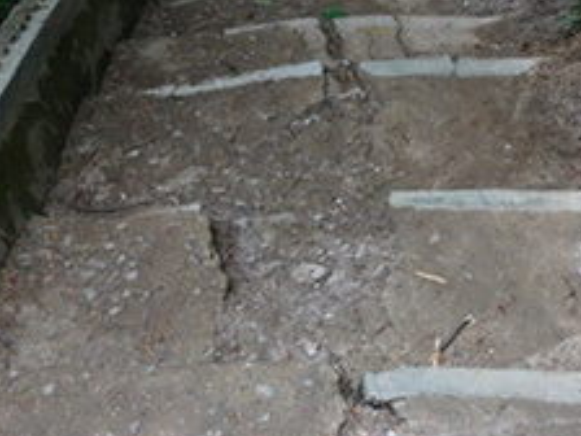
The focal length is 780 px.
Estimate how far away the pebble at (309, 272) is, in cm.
234.3
